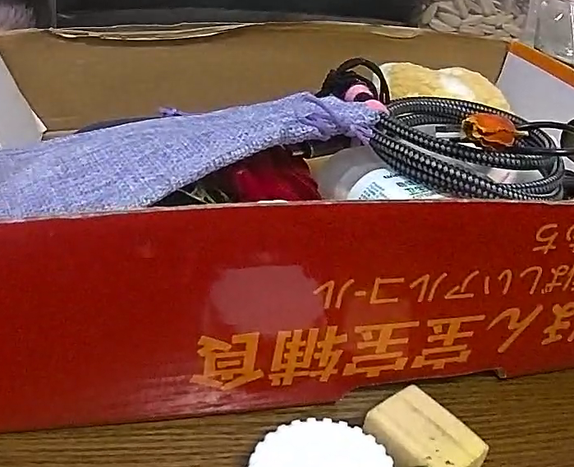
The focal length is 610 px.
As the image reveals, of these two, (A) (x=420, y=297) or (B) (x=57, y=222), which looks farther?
(A) (x=420, y=297)

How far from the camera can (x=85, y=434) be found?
0.536 feet

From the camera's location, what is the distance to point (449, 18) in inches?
18.01

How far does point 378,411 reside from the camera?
169mm

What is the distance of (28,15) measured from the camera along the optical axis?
441mm

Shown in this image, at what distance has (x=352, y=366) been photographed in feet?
0.572

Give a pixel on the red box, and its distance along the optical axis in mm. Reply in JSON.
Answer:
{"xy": [291, 299], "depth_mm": 154}

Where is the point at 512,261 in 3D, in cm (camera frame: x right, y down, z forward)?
(6.4, 0.6, 16.6)

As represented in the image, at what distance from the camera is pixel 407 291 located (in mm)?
163

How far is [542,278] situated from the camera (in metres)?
0.174

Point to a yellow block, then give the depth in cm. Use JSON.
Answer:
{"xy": [425, 446], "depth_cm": 15.8}

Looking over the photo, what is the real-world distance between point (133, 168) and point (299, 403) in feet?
0.322

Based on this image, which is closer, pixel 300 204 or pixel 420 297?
pixel 300 204

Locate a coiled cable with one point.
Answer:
(471, 142)

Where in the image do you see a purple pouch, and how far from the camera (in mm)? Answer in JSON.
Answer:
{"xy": [158, 159], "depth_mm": 209}

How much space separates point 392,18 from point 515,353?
32.6cm

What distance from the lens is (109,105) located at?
13.58 inches

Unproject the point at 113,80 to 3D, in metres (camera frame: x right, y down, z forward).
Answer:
(-0.097, -0.090, 0.337)

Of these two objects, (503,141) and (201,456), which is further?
(503,141)

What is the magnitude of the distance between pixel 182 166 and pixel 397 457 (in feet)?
0.378

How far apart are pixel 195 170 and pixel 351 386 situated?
0.278 ft
